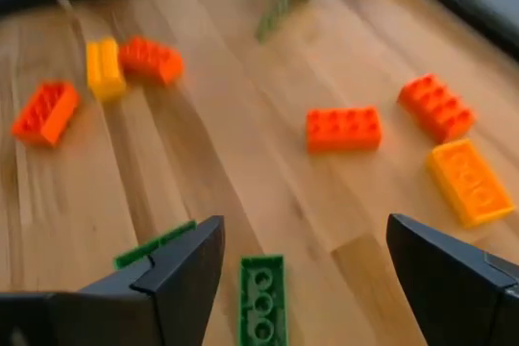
In image terms, the vertical direction the green block at [261, 326] must move to reach the red-orange block at [341, 129] is up.
Direction to move the gripper sideways, toward the red-orange block at [341, 129]: right.
To reach the green block at [261, 326], the red-orange block at [341, 129] would have to move horizontally in the image, toward the left.
